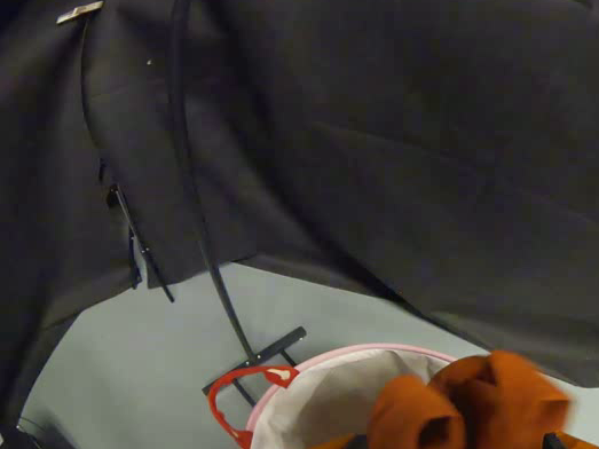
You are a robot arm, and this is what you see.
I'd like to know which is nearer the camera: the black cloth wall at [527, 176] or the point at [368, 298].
black cloth wall at [527, 176]

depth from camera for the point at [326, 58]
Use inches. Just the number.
21.0

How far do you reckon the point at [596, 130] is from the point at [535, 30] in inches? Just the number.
7.5

